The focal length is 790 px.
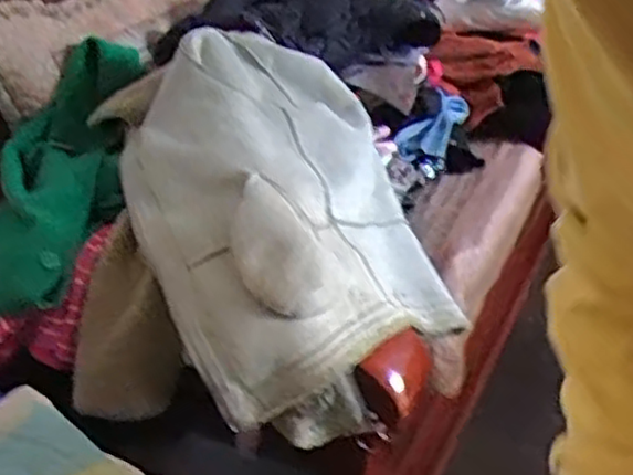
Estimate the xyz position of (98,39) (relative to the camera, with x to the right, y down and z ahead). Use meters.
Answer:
(-0.356, -0.325, 1.277)

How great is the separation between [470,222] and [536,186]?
0.267 m

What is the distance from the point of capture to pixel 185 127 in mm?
1017

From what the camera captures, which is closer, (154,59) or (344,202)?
(344,202)

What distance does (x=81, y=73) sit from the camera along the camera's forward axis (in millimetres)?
1223

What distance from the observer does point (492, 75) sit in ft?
5.318

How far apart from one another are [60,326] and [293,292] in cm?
29.6

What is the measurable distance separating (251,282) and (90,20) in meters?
0.675

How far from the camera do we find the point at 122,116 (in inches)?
46.15

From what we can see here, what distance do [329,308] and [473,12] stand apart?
143.2 centimetres

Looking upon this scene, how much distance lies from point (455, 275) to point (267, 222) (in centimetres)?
42.2

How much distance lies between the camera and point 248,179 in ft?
3.113

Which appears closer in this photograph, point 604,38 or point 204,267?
point 604,38

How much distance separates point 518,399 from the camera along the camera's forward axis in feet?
4.986

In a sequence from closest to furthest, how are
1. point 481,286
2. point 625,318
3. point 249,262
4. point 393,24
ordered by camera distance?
point 625,318 < point 249,262 < point 481,286 < point 393,24

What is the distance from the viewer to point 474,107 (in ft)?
5.249

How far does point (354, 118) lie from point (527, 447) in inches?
28.87

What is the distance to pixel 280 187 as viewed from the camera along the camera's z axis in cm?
95.6

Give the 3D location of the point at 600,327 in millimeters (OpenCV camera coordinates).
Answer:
(123, 39, 352)

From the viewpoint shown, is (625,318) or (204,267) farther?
(204,267)

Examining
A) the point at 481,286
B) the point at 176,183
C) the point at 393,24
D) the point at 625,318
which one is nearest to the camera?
the point at 625,318

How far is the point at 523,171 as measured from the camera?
1486 mm

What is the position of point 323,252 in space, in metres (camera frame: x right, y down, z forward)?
(0.007, 0.017, 0.916)
